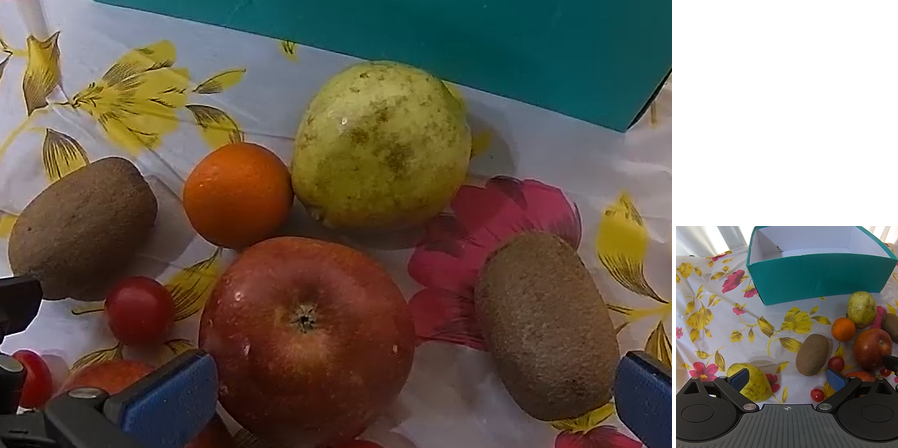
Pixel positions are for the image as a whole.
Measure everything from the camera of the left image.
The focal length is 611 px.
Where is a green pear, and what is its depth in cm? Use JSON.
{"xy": [381, 148], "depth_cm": 19.7}
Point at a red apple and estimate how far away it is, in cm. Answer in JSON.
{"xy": [308, 340], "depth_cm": 17.0}
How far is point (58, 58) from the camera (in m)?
0.261
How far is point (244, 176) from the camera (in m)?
0.207
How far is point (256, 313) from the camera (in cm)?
17.2
